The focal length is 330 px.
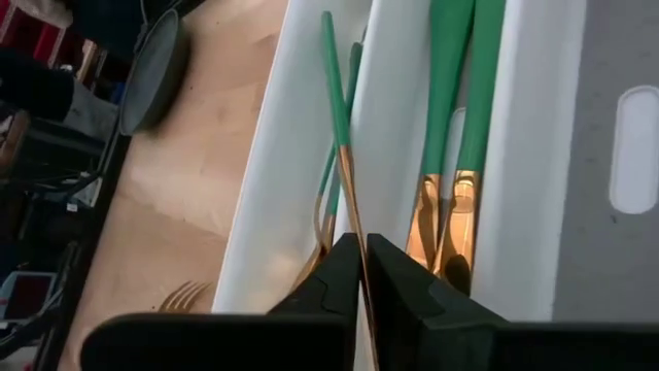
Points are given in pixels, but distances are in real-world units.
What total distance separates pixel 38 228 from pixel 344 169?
1.839 feet

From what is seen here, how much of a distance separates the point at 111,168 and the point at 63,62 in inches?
116.96

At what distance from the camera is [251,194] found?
17.2cm

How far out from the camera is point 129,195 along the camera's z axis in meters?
0.489

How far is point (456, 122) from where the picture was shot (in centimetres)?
14.9

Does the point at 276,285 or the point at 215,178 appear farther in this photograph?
the point at 215,178

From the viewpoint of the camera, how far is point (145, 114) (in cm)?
43.5

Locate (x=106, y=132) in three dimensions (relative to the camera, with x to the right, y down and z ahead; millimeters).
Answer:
(-1431, -350, 2102)

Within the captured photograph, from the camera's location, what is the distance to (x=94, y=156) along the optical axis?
235.0cm

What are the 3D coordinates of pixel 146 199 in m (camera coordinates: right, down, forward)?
(-0.240, 0.016, 0.430)

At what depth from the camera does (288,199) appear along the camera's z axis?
0.182 metres

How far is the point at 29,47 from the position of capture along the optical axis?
2.606 meters

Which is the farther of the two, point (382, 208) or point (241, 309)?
point (241, 309)

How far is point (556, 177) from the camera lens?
0.116 m

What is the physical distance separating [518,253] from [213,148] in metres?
0.290

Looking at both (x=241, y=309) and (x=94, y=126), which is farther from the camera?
(x=94, y=126)

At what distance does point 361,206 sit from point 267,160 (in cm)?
6.3

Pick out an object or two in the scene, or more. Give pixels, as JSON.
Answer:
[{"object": "teal handle", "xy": [330, 71]}]
